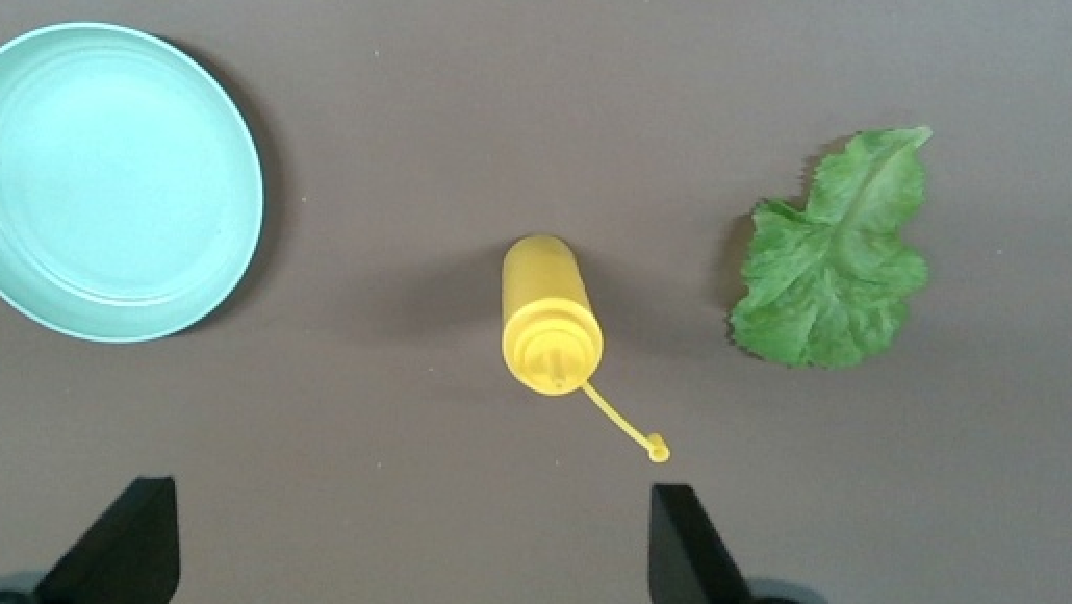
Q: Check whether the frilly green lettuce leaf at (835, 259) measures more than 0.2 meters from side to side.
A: Nope
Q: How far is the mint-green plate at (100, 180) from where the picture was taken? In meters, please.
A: About 0.507 meters
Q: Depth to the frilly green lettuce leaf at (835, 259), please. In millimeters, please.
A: About 499 millimeters
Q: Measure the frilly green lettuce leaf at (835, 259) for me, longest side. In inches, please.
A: About 5.5 inches
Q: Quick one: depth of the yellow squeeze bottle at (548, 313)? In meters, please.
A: About 0.378 meters
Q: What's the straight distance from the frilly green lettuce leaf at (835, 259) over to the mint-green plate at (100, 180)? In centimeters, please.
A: About 46.3 centimeters
